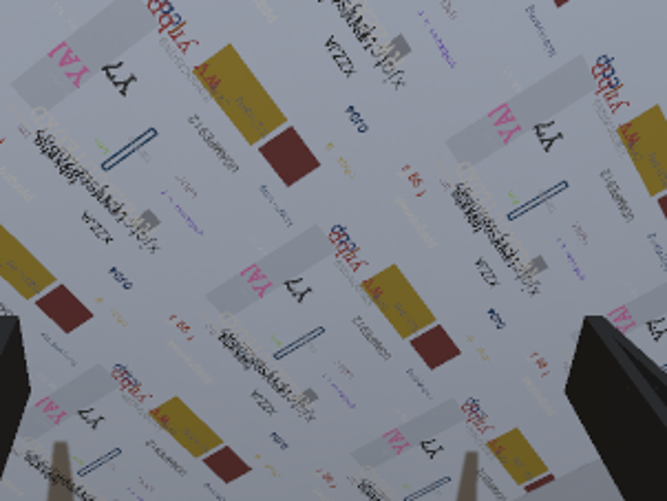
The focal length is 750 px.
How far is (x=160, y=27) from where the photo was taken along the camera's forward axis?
0.386 ft

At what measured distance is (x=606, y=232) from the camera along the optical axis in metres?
0.152

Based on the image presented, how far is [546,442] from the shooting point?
0.587 feet

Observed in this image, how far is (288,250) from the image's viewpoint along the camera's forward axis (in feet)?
0.469

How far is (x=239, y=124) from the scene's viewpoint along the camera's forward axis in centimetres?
12.8
